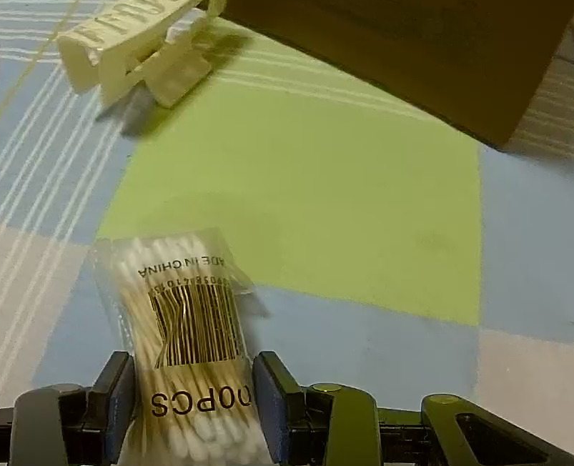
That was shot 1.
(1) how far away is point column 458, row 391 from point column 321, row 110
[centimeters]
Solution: It comes to 13.0 centimetres.
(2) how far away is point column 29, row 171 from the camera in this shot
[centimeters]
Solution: Roughly 20.4 centimetres.
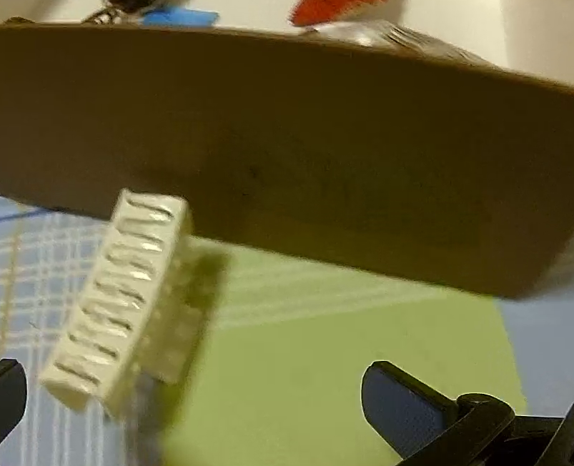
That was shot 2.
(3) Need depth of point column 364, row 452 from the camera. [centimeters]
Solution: Point column 364, row 452 sits about 18.7 centimetres away.
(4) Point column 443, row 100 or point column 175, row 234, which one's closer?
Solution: Pretty sure it's point column 443, row 100.
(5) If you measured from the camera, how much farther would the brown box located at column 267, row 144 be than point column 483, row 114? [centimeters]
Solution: 3.3 centimetres farther.
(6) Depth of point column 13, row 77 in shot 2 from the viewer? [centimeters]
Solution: I'd say 16.4 centimetres.
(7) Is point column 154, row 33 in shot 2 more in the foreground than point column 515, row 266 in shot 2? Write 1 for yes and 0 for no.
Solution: 1
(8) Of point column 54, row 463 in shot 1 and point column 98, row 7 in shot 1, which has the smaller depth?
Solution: Pretty sure it's point column 54, row 463 in shot 1.
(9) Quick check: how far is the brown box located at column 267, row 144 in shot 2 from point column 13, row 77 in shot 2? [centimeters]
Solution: Roughly 9.2 centimetres.
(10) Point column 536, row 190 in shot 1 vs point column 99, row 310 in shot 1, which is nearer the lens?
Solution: Going with point column 99, row 310 in shot 1.
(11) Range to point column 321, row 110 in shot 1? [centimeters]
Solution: Its depth is about 23.1 centimetres.
